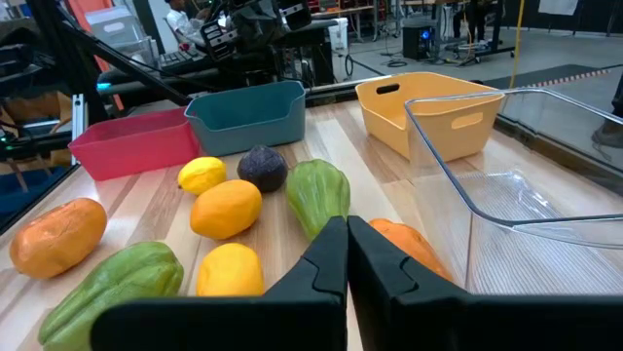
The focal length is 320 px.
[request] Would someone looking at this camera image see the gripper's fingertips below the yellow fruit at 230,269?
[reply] no
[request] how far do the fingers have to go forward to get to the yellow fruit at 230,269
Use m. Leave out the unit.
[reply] 0.103
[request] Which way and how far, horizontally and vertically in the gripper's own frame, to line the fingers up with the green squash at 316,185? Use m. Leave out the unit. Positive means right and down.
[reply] -0.010, 0.065
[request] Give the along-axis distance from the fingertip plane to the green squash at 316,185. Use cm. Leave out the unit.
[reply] 20.9
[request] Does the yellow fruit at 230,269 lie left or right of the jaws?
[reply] left
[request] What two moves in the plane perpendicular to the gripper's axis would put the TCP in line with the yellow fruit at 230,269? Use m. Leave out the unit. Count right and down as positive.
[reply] -0.075, 0.091
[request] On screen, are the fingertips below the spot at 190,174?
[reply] yes
